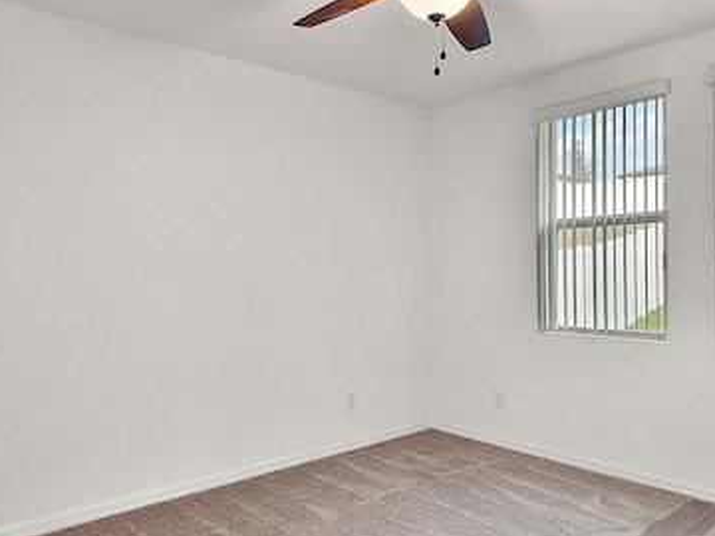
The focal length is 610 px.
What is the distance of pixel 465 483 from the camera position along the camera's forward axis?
3522 mm

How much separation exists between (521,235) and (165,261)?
7.63 ft

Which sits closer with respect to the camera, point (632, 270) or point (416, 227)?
point (632, 270)

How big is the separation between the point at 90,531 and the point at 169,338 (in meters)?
1.02

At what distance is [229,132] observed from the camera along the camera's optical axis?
3.77 m

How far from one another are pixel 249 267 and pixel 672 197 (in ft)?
8.26

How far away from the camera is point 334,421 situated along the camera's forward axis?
423cm

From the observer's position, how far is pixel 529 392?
411cm

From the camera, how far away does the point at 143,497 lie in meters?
3.38

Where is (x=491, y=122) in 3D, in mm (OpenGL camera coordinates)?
(979, 1056, -4388)

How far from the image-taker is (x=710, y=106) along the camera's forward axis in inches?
125

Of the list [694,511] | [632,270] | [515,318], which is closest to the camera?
[694,511]

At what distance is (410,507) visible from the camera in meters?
3.21

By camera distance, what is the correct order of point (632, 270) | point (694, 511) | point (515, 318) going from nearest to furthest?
point (694, 511) < point (632, 270) < point (515, 318)

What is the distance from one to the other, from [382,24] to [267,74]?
3.34ft

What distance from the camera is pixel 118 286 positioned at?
335cm

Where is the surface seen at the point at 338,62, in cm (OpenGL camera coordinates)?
(-11, 126, -379)

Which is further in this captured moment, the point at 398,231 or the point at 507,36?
the point at 398,231

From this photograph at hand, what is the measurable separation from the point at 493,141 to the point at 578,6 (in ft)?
4.93

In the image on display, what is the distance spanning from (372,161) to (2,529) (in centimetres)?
307

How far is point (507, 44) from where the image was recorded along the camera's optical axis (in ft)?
11.3

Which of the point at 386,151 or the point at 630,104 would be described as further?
the point at 386,151

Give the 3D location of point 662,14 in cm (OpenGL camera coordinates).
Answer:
(154, 128, -300)
